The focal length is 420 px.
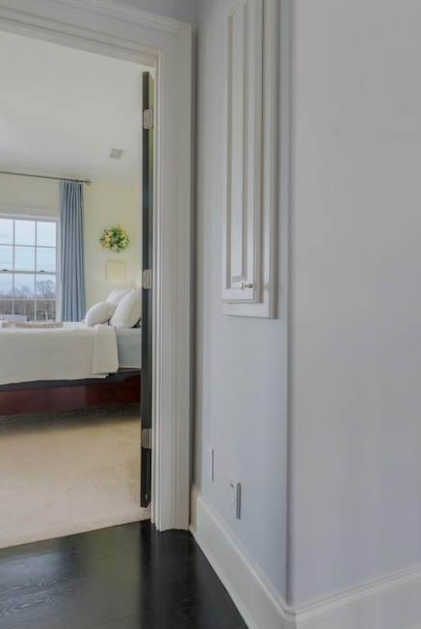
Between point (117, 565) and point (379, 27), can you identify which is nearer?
point (379, 27)

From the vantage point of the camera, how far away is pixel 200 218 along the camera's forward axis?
186 cm

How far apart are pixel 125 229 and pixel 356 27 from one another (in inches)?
209

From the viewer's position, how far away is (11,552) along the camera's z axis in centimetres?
168

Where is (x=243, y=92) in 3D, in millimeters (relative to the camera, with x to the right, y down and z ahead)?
(106, -730, 1401)

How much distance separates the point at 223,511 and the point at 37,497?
111 centimetres

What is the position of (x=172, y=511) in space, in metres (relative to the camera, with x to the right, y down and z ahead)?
(-0.17, 0.89, 1.89)

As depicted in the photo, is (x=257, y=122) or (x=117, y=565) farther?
(x=117, y=565)

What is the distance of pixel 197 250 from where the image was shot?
1887 millimetres

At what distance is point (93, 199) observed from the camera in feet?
19.8

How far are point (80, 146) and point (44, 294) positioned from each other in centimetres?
209

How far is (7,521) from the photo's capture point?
74.8 inches

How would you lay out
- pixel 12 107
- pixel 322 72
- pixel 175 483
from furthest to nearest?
pixel 12 107, pixel 175 483, pixel 322 72

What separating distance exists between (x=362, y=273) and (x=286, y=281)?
247 millimetres

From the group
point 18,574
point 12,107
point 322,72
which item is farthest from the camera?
point 12,107

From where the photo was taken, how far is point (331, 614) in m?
1.17

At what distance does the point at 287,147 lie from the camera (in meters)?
1.14

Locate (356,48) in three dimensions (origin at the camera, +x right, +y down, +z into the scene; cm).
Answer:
(41, -74, 120)

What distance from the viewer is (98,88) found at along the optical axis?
347 cm

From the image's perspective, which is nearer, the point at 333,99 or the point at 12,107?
the point at 333,99

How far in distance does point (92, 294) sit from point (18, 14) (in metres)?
4.66

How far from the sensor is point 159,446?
6.16ft

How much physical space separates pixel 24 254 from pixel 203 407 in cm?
486
